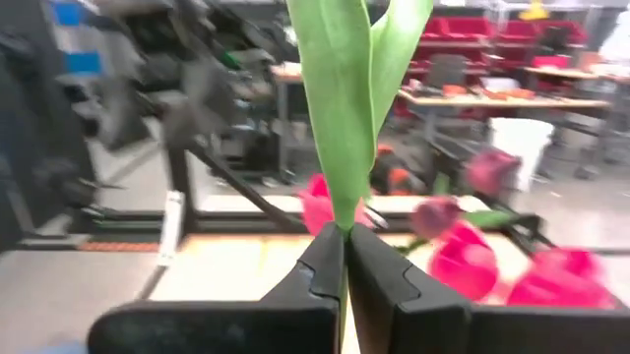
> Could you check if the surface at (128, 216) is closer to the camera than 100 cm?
yes
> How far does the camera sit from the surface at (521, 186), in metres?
2.833 m
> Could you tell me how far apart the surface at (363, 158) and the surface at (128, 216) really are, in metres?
0.801 m
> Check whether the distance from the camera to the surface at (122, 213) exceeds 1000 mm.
no
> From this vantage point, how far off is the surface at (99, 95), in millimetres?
263 mm
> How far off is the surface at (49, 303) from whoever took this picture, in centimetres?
160.4 cm
